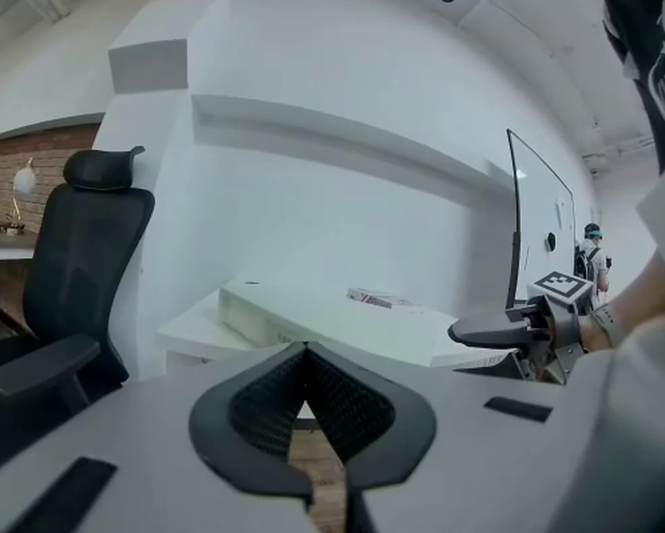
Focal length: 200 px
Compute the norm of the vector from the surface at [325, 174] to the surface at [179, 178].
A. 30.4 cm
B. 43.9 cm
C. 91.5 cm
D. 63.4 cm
D. 63.4 cm
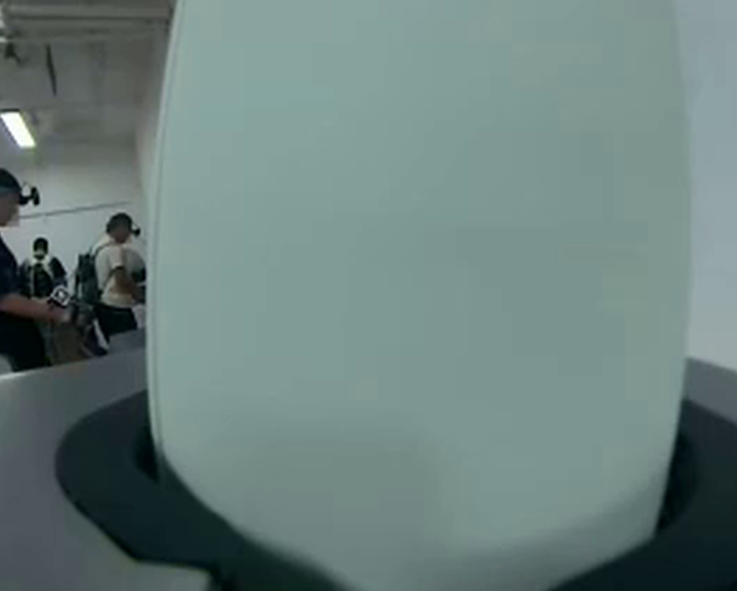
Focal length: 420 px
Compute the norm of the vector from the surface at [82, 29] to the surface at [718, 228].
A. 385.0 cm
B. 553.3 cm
A. 385.0 cm
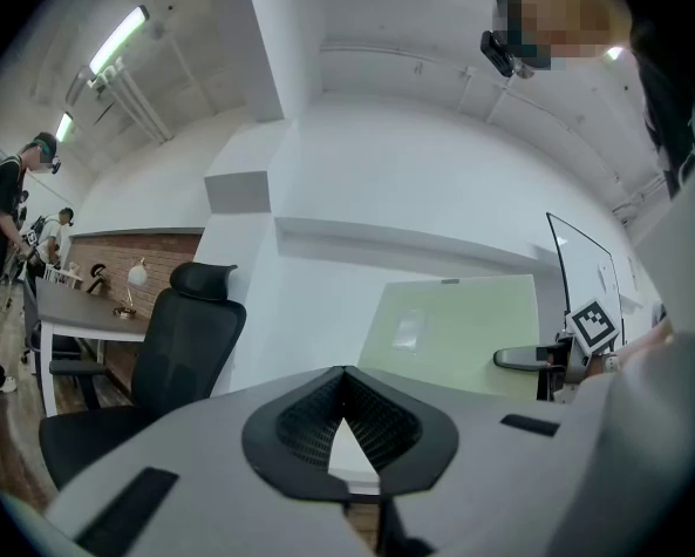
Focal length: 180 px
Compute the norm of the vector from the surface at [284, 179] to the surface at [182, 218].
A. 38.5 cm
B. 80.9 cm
B. 80.9 cm
